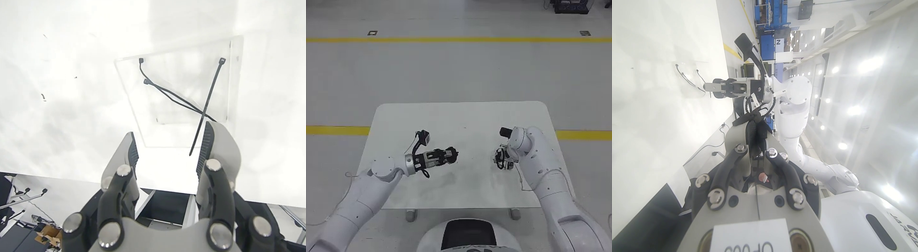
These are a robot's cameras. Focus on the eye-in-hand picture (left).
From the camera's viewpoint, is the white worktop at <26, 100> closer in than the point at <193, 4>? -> no
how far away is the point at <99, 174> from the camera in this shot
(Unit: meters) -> 0.32 meters or so.
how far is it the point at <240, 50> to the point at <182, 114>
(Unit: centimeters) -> 8 centimeters or so.
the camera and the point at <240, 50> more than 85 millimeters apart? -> yes
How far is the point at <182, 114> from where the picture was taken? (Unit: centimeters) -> 18 centimeters or so.
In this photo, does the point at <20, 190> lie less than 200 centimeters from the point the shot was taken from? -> no
